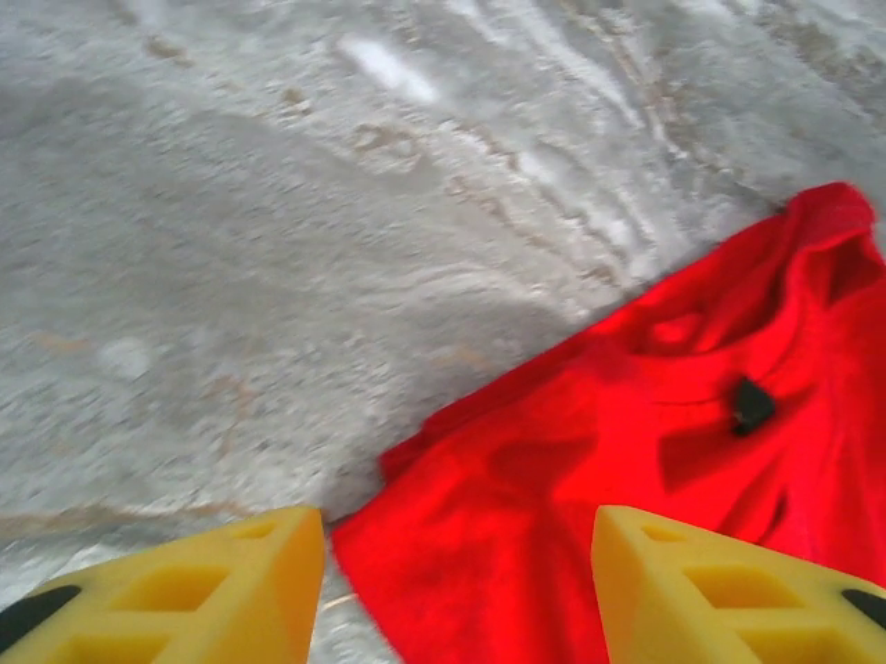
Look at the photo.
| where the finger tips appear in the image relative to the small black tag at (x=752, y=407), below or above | below |
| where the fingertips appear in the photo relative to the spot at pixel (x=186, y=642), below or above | above |
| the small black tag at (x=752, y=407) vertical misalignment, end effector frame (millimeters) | down by 24 |
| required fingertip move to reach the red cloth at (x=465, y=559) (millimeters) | right by 3, then down by 44, then forward by 34 |
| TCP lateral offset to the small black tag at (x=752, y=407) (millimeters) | right by 94 |
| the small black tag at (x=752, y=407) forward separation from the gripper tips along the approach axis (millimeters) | 77 |
